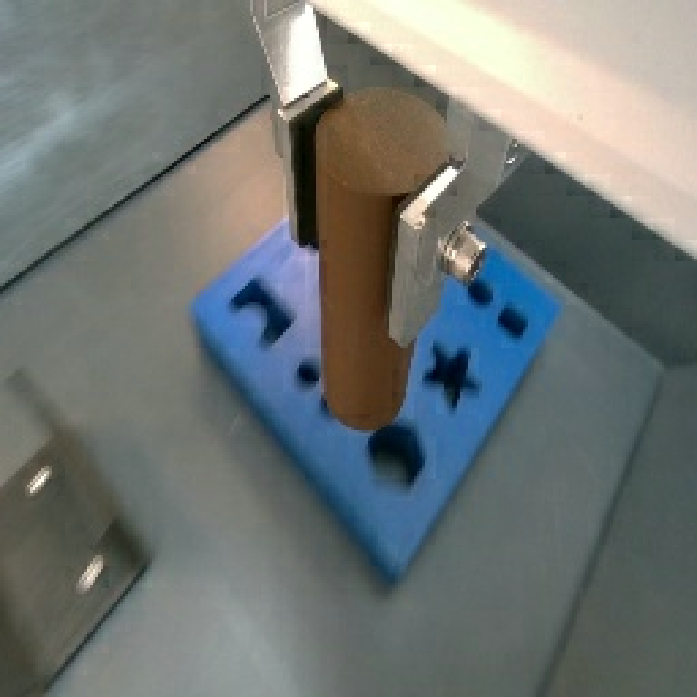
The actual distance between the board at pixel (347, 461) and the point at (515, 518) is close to 148 millimeters.
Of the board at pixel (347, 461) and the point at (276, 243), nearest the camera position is the board at pixel (347, 461).
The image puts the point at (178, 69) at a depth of 492 millimeters.
